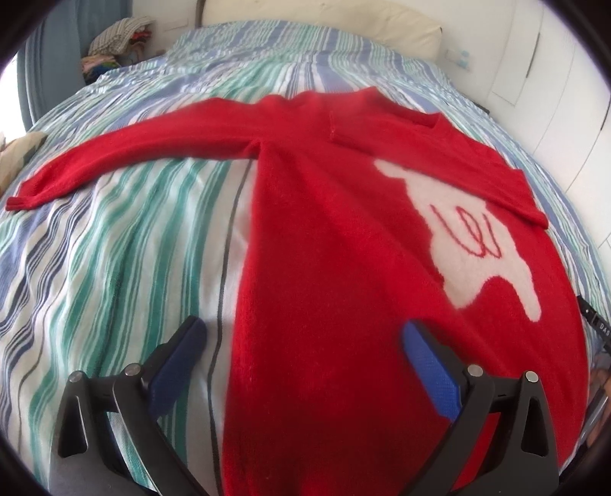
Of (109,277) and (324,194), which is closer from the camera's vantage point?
(109,277)

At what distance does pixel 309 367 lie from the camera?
0.086m

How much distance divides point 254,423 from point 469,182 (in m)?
0.273

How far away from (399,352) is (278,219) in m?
0.091

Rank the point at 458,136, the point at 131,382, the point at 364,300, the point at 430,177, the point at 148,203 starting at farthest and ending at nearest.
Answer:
1. the point at 458,136
2. the point at 430,177
3. the point at 148,203
4. the point at 364,300
5. the point at 131,382

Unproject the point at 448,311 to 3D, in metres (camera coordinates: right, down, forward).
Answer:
(0.072, 0.029, 0.100)

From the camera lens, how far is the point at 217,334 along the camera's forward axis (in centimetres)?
9.1

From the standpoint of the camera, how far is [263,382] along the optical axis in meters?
0.081

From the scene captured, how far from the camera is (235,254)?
0.117 metres

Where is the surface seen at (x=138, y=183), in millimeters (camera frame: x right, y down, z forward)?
(-122, -52, 139)

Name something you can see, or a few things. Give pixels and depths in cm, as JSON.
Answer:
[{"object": "red sweater", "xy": [325, 248], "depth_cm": 11.9}]

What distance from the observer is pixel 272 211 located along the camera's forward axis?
13.0 centimetres

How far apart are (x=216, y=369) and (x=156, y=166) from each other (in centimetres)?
15.7

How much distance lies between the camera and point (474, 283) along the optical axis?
12.5 centimetres

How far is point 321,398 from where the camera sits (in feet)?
0.261

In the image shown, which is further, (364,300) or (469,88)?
(469,88)

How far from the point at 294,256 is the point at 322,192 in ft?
0.162

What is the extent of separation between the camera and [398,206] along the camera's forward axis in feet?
0.517
